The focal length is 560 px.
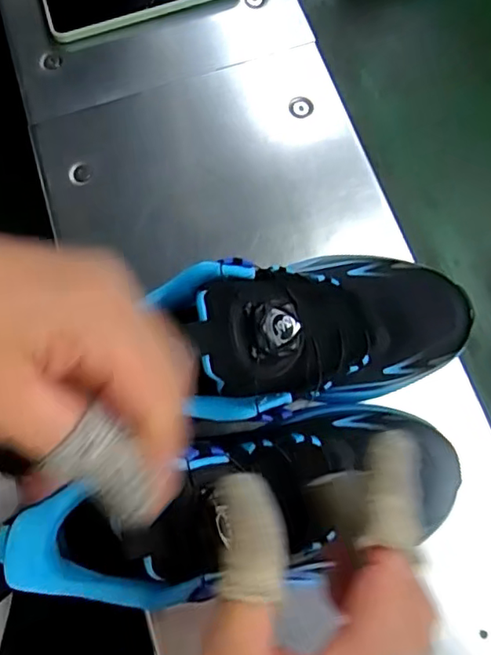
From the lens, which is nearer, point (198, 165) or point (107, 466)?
point (107, 466)

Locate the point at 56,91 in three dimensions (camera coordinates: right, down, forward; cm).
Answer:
(-15.0, -18.7, 41.2)

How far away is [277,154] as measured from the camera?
0.412 m

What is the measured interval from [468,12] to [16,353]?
0.471m

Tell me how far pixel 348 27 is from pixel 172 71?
16.0 centimetres

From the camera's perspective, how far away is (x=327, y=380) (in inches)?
11.91

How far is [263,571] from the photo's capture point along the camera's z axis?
0.705 feet

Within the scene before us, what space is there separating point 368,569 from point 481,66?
1.321 feet

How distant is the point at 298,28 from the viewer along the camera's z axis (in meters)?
0.430

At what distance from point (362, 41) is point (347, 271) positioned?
0.751 feet

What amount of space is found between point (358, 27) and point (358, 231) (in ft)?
0.621

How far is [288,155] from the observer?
1.356 feet

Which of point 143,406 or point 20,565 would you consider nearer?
point 143,406

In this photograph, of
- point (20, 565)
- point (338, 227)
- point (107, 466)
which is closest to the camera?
point (107, 466)

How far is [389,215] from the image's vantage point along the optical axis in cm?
40.9

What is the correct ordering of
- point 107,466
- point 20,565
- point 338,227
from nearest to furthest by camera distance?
point 107,466 → point 20,565 → point 338,227

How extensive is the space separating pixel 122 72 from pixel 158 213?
0.126 metres

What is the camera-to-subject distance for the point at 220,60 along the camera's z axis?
1.382ft

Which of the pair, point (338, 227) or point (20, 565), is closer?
point (20, 565)

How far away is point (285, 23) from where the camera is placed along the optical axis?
431 mm

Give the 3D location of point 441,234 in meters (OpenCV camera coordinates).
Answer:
(0.148, -0.073, 0.443)

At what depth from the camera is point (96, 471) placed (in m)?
0.182

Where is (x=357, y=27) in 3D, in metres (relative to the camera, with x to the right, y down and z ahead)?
(0.095, -0.253, 0.454)
